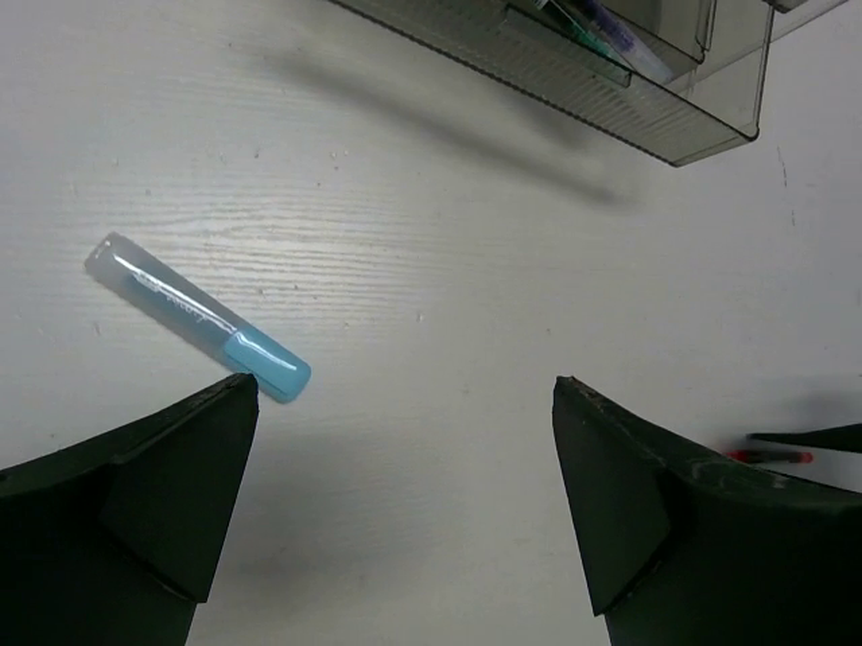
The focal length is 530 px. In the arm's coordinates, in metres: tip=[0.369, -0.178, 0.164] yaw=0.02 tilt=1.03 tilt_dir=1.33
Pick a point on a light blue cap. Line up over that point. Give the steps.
Light blue cap: at (283, 373)
Spot straight below the gripper: (307, 381)
Gap right in the image: about -0.013 m
Gap up in the image: about 0.004 m
Image right, in the arm's axes = (cos(yaw), sin(yaw)) = (cos(0.02), sin(0.02)) = (1.000, 0.020)
Image up, in the arm's axes = (-sin(yaw), cos(yaw)) = (-0.020, 1.000)
Move = gap right * image right + gap up * image up = -0.013 * (1.000, 0.020) + 0.004 * (-0.020, 1.000) = (-0.013, 0.004) m
Goal = tip + move = (0.369, -0.178) + (-0.013, 0.004) = (0.356, -0.174) m
Length of the move = sqrt((-0.013)^2 + 0.004^2) = 0.014 m
Lined up to begin with (within 0.02 m)? 0.014 < 0.02, so yes
